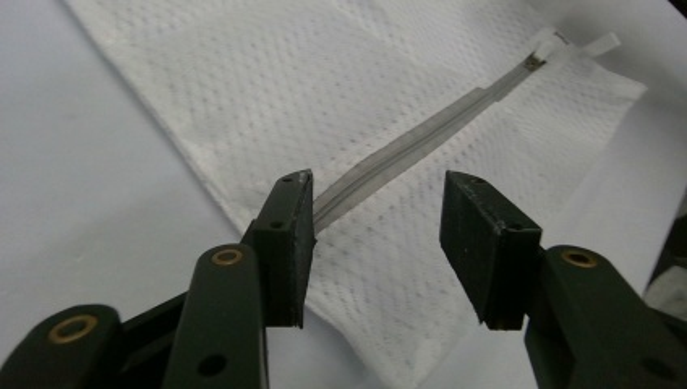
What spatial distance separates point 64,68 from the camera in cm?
14.4

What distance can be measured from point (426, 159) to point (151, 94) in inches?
5.39

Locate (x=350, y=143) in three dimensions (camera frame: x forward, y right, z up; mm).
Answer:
(179, 4, 26)

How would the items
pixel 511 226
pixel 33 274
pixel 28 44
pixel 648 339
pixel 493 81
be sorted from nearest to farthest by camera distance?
1. pixel 648 339
2. pixel 511 226
3. pixel 33 274
4. pixel 28 44
5. pixel 493 81

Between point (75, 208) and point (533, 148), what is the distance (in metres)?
0.24

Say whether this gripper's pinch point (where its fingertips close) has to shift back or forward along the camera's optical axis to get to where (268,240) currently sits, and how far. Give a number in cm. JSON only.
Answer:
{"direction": "back", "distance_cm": 3.3}

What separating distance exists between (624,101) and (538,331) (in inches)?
11.84

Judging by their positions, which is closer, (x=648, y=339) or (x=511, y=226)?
(x=648, y=339)

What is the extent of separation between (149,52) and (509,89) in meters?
0.22

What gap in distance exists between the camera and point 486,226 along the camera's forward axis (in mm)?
79

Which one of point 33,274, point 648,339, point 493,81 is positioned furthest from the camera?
point 493,81

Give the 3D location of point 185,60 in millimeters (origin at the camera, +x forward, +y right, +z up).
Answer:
(164, -74, 63)

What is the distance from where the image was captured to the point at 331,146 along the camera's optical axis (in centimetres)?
17.4

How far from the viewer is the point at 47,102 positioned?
0.450 feet

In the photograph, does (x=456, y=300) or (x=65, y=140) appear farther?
(x=456, y=300)

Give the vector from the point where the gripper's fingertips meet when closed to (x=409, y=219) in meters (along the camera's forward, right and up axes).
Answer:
(0.062, 0.022, -0.010)

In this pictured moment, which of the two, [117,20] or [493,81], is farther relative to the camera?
[493,81]

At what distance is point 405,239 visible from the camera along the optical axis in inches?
6.67

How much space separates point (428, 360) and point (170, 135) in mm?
148

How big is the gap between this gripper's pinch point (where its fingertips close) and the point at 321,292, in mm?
55

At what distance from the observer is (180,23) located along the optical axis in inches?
6.71

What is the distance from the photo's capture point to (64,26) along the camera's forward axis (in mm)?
150

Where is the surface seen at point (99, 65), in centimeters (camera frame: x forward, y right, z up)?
(14.9, -10.5, 5.5)

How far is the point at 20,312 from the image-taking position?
113 mm

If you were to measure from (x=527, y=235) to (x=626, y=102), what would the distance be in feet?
0.97

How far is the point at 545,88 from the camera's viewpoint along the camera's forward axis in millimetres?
255

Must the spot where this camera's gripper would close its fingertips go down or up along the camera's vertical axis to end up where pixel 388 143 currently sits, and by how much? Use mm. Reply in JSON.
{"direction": "up", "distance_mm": 29}
